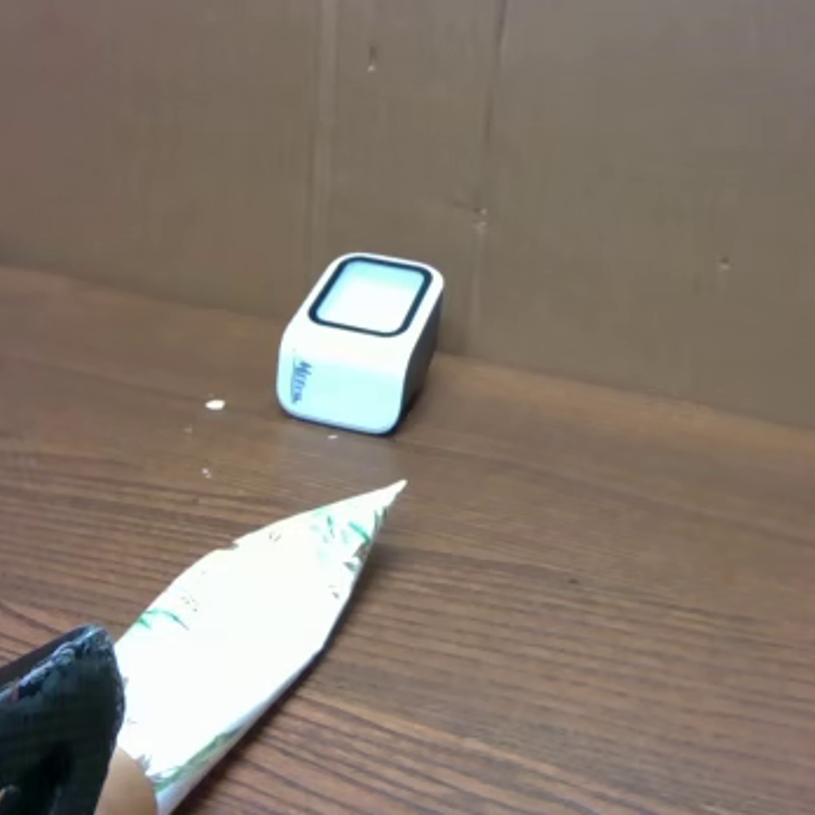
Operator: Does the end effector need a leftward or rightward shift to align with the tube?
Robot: left
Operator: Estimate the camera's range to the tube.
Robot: 0.293 metres
